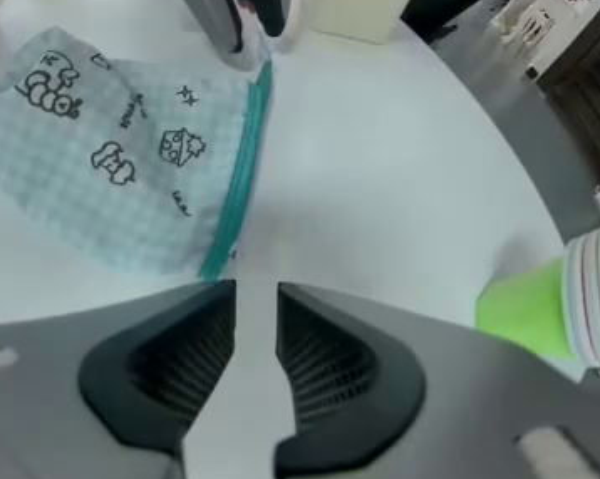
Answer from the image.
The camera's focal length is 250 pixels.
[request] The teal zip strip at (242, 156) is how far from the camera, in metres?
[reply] 0.136 m
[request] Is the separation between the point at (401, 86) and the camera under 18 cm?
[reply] No
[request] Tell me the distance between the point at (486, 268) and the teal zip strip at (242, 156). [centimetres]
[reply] 20.7 cm
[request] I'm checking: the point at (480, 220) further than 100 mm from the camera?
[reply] Yes
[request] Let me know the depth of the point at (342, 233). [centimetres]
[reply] 16.7 cm
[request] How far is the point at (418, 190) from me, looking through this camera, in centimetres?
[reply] 19.3 cm
